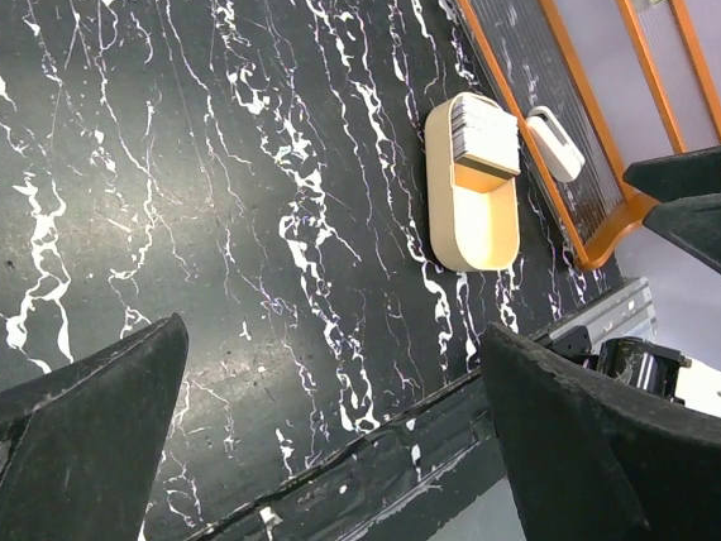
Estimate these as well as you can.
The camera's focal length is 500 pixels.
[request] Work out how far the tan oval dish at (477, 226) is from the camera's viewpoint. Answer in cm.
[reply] 56.3 cm.
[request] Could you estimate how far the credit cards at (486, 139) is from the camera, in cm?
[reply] 51.2 cm.
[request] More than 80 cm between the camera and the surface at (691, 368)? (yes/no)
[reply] No.
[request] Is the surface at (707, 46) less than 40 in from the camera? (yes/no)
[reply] Yes.
